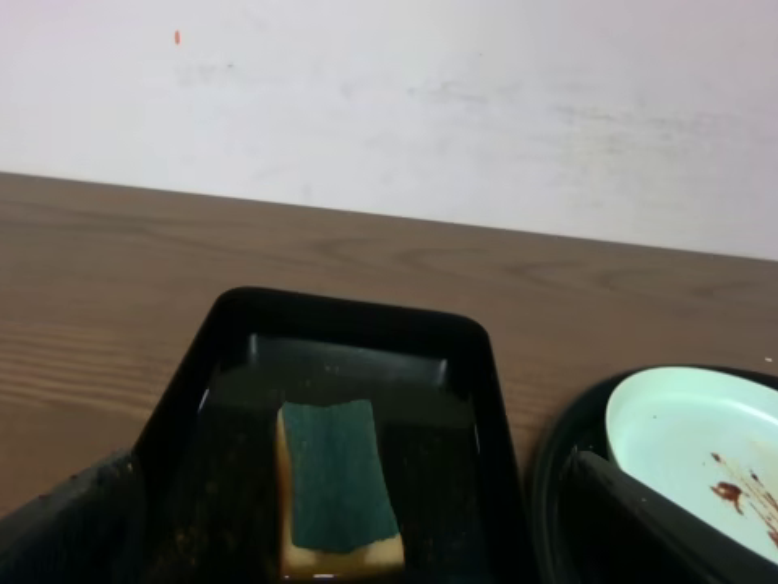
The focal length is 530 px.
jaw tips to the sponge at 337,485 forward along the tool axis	11.4 centimetres
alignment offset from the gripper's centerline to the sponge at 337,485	left by 0.7 centimetres, down by 12.1 centimetres
